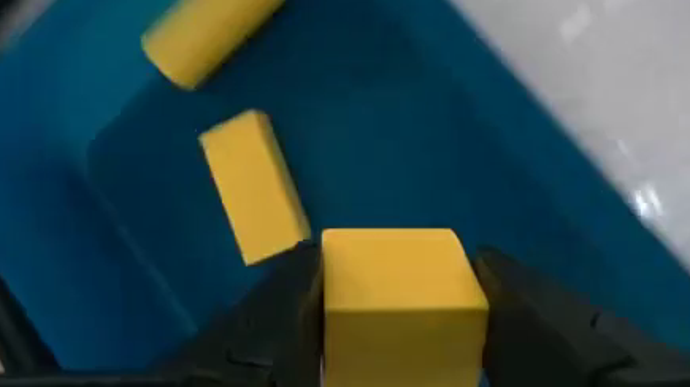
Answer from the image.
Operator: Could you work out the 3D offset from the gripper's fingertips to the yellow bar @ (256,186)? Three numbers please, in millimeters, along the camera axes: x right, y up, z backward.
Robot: (-55, 14, -128)
